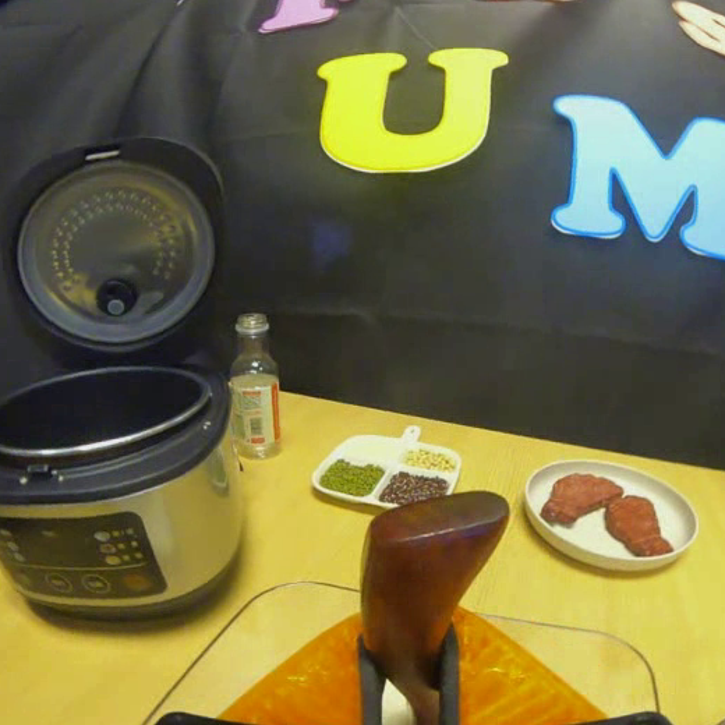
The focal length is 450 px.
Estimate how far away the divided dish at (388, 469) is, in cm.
56.3
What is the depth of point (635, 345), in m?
0.672
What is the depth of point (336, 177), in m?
0.639
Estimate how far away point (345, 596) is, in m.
0.345
